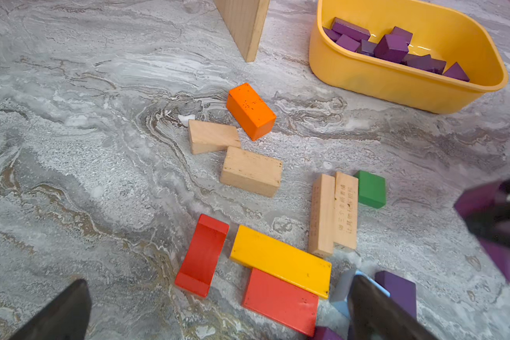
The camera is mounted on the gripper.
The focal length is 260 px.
in the photo, which way should the gripper shift sideways to get out of the way of the orange block at pixel (253, 113)?

left

In the camera image, which side of the hand is the red arch block at pixel (193, 279) on: right or left?

left

can you tell me if the red arch block at pixel (193, 279) is down or up from the orange block at pixel (253, 113) in the picture?

down

Is the yellow block at pixel (258, 252) located left of the jaws in this frame? Write 1 for yes and 0 for no.

0

Image-space vertical direction needed to move the yellow block at pixel (258, 252) onto the orange block at pixel (253, 113): up or down?

up

